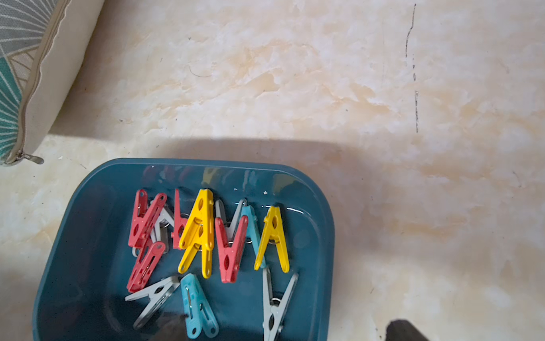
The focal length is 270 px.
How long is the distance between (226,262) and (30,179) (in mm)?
337

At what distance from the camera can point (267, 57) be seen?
337 mm

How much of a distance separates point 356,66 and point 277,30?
114 millimetres

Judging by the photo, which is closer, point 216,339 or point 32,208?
point 216,339

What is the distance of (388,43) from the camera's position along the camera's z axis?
0.296m

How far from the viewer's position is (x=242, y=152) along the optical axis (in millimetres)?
299

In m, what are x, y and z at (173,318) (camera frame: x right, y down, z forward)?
(-0.094, 0.133, 0.249)

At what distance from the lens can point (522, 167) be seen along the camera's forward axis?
0.710ft

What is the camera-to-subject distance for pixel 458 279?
200 mm

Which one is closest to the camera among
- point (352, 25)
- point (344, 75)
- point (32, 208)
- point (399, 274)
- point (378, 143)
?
point (399, 274)

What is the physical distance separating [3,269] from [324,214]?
416 mm

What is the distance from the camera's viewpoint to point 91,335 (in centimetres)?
24.1

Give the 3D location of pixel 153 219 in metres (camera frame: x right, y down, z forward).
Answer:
(-0.121, 0.047, 0.275)

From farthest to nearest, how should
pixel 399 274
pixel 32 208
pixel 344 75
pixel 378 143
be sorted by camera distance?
pixel 32 208
pixel 344 75
pixel 378 143
pixel 399 274

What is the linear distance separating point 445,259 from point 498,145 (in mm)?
106

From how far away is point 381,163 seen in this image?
25.1cm

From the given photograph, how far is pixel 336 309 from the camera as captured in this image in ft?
0.706

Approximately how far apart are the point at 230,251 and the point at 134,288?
114mm

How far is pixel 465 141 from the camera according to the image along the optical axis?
237 mm

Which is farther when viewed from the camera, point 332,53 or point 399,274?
point 332,53

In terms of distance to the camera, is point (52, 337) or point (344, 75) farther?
point (344, 75)

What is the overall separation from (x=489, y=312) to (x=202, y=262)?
24.3 centimetres

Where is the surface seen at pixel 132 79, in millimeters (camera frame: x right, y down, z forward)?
(-196, -118, 394)
